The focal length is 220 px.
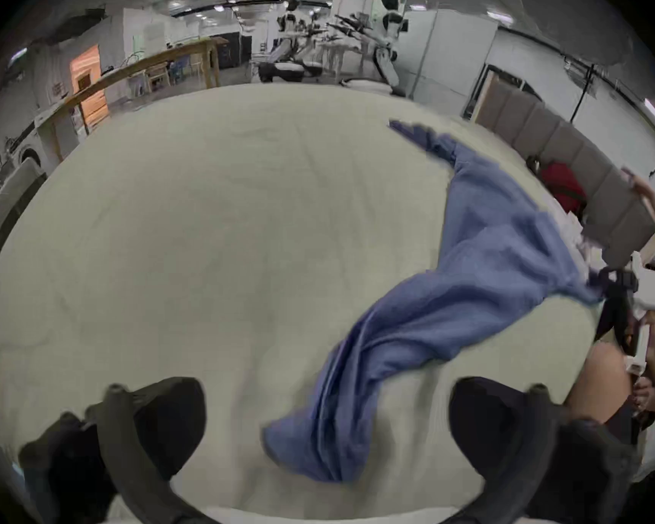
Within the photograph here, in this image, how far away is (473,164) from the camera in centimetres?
29.8

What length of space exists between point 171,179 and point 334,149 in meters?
0.23

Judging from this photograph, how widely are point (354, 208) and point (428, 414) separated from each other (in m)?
0.19

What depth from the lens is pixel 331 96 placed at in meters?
0.56

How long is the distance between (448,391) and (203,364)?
168mm

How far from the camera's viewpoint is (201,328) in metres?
0.13

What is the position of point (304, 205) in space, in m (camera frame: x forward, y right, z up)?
(0.211, -0.023, 0.056)

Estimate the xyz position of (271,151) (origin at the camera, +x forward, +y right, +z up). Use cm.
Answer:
(27.5, -7.9, 15.6)

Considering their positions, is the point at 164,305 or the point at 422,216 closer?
the point at 164,305

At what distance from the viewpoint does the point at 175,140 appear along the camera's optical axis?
0.30m

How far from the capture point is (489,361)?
0.440 feet

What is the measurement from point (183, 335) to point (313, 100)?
0.63 meters

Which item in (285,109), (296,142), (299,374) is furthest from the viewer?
(285,109)

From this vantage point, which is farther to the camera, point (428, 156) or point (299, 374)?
point (428, 156)

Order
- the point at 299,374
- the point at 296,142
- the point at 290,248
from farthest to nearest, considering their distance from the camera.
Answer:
1. the point at 296,142
2. the point at 290,248
3. the point at 299,374

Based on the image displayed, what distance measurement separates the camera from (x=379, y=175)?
27.0 centimetres

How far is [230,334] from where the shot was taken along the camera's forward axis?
130 millimetres

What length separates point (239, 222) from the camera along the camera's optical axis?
188 millimetres

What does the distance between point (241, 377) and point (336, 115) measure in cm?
51.0

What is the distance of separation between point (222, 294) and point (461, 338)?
0.18 metres

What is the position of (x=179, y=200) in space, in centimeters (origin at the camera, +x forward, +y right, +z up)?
(20.0, -16.5, 7.0)

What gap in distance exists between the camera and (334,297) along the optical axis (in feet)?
0.51

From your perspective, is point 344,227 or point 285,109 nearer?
point 344,227
